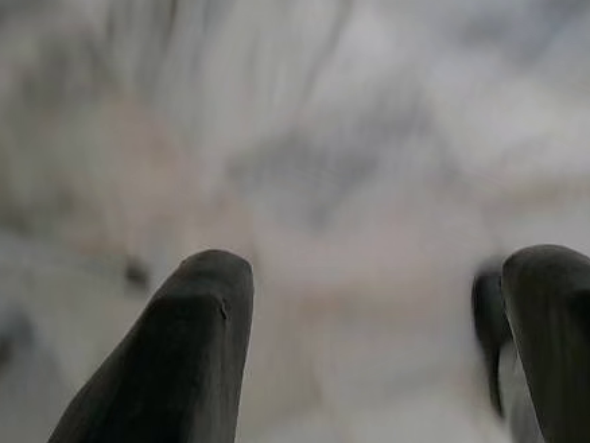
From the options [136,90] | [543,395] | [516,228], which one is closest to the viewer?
[543,395]

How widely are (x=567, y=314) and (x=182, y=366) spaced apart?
0.052 metres

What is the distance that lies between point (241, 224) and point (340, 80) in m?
0.223

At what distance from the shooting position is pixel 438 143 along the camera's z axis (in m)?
0.653

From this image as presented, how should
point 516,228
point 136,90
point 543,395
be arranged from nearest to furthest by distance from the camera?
point 543,395
point 516,228
point 136,90

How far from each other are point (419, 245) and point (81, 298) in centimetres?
50.1

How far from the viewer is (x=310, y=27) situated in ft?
2.282

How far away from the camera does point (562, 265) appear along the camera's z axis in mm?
84

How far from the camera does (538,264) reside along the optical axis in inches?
3.56

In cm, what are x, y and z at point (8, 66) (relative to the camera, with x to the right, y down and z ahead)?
(-42.6, -23.2, 86.4)

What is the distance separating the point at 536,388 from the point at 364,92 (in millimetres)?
621

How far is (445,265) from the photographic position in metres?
0.651

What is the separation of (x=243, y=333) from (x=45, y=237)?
2.735 feet

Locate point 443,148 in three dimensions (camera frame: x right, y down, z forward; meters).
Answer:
(0.179, -0.088, 0.651)

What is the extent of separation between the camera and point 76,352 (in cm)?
83.3

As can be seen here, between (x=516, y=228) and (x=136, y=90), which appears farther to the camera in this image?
(x=136, y=90)

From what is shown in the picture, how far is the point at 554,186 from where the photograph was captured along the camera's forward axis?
0.617 metres

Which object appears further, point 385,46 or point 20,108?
point 20,108

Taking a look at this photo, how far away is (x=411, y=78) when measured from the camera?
2.168ft

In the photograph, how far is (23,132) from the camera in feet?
2.824

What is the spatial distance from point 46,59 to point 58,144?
0.416 ft

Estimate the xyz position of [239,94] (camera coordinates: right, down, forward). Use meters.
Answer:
(-0.072, -0.166, 0.731)

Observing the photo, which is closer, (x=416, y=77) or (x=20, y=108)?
(x=416, y=77)
